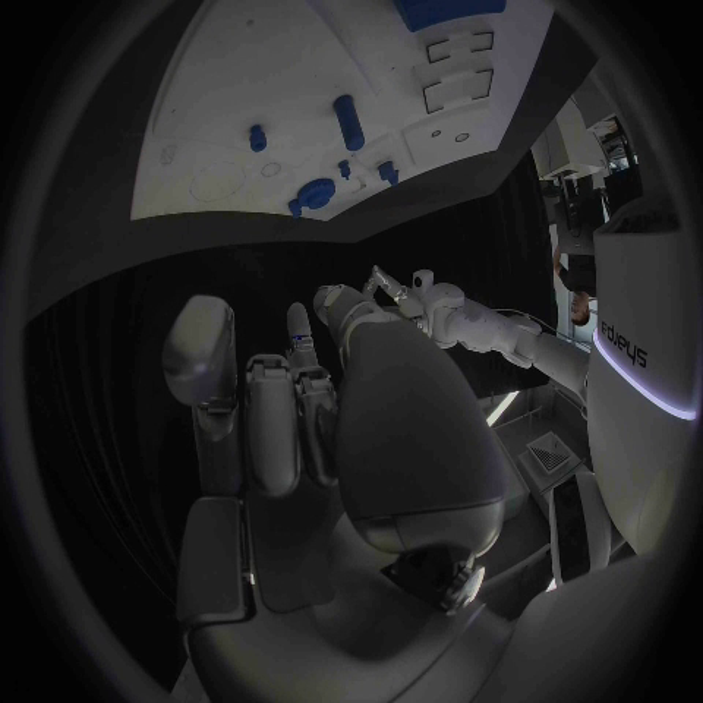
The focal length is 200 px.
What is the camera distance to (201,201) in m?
0.168

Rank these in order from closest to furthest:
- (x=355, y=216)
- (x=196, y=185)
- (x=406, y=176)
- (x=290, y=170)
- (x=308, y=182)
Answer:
(x=196, y=185), (x=290, y=170), (x=308, y=182), (x=406, y=176), (x=355, y=216)

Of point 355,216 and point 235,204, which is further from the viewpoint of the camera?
point 355,216

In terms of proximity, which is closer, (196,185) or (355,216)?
(196,185)

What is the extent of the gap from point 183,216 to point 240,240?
0.174 meters

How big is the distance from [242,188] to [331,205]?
0.674 ft

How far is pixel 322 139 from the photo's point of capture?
0.158 m

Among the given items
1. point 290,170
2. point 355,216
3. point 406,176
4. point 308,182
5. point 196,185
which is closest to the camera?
point 196,185

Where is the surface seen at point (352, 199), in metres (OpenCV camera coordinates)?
(0.012, -0.242, 0.353)

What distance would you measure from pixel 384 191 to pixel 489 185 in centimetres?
36.4

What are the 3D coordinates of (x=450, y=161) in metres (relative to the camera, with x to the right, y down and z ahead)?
(0.186, -0.271, 0.263)

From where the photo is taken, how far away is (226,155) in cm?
13.0

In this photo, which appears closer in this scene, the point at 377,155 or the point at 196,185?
the point at 196,185

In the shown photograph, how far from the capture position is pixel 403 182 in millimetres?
333

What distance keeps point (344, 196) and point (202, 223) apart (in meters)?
0.248

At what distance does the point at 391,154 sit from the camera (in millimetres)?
220

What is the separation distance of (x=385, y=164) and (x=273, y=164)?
15.8 cm

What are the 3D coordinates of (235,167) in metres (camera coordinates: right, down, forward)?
(-0.115, -0.151, 0.150)

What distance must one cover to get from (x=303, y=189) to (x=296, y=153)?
3.31 inches

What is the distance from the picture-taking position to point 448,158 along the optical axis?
25.2 cm

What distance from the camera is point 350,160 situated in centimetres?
21.8

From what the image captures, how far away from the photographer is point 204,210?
187mm

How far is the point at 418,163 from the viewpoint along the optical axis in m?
0.256
